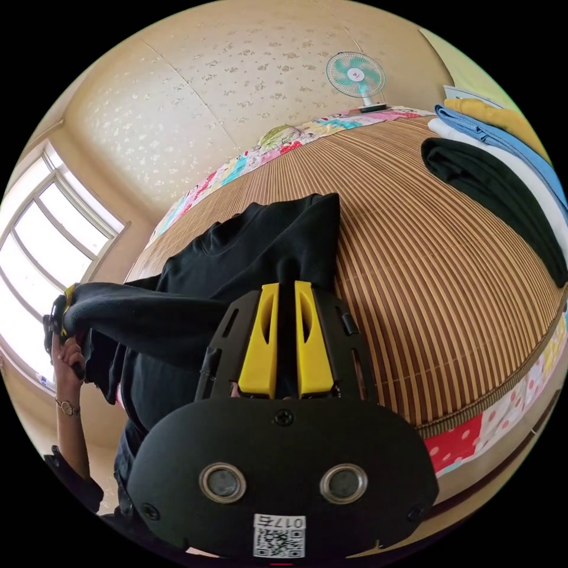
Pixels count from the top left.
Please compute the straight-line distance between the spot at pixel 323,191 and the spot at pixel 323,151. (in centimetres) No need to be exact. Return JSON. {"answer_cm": 32}
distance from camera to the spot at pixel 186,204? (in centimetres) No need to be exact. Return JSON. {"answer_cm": 110}
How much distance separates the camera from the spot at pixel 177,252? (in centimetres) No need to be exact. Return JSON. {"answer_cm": 53}
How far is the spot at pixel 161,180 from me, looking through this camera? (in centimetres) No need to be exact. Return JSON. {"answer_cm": 133}
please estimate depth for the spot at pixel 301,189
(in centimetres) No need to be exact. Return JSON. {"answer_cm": 35}
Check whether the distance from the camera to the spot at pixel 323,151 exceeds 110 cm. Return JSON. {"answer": false}
